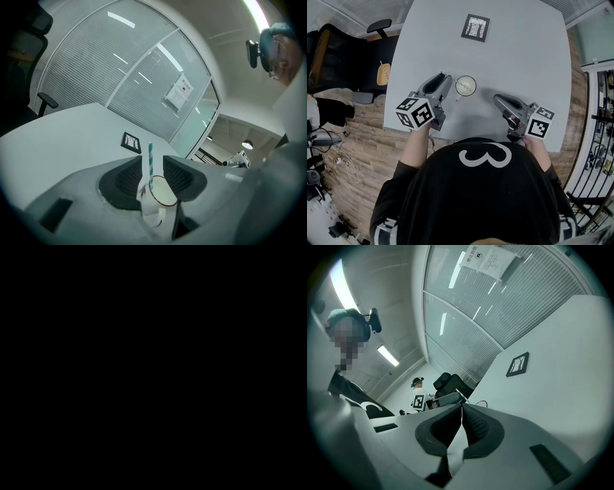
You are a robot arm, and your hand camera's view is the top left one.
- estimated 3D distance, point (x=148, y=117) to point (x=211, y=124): 1.770 m
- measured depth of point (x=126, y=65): 0.657 m
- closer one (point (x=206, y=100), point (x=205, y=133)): point (x=206, y=100)
